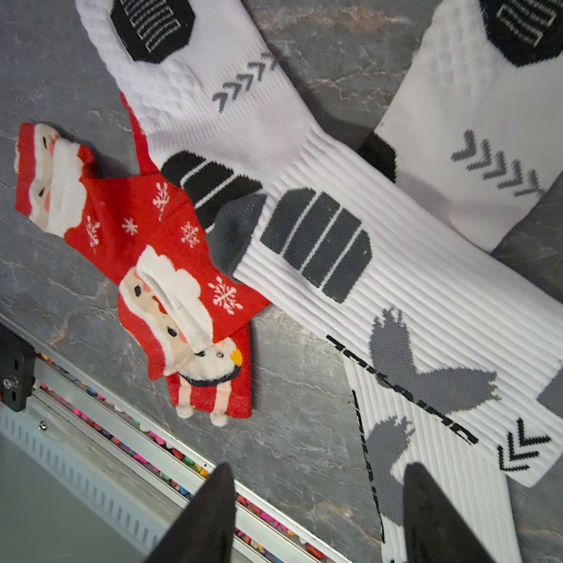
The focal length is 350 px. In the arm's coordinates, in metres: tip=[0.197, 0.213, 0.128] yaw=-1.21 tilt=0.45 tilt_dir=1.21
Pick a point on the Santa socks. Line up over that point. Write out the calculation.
Santa socks: at (139, 228)
Where the gripper would land: (382, 357)
Error right in the image ~ -0.181 m
Error up in the image ~ 0.063 m
Image right, in the arm's axes = (cos(yaw), sin(yaw)) = (cos(-1.21), sin(-1.21)) = (0.353, -0.936)
Image up, in the arm's axes = (-sin(yaw), cos(yaw)) = (0.936, 0.353)
Move = error right * image right + error up * image up = -0.181 * (0.353, -0.936) + 0.063 * (0.936, 0.353) = (-0.005, 0.192) m
Goal = tip + move = (0.197, 0.213) + (-0.005, 0.192) = (0.192, 0.405) m
Distance to move = sqrt((-0.005)**2 + 0.192**2) = 0.192 m
Lined up to begin with (within 0.02 m)? 0.192 >= 0.02, so no
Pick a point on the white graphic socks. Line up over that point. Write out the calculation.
White graphic socks: at (354, 254)
Where the gripper would land: (382, 357)
Error right in the image ~ -0.016 m
Error up in the image ~ 0.052 m
Image right, in the arm's axes = (cos(yaw), sin(yaw)) = (cos(-1.21), sin(-1.21)) = (0.353, -0.936)
Image up, in the arm's axes = (-sin(yaw), cos(yaw)) = (0.936, 0.353)
Move = error right * image right + error up * image up = -0.016 * (0.353, -0.936) + 0.052 * (0.936, 0.353) = (0.043, 0.033) m
Goal = tip + move = (0.197, 0.213) + (0.043, 0.033) = (0.240, 0.246) m
Distance to move = sqrt(0.043**2 + 0.033**2) = 0.054 m
Lined up to begin with (within 0.02 m)? 0.054 >= 0.02, so no
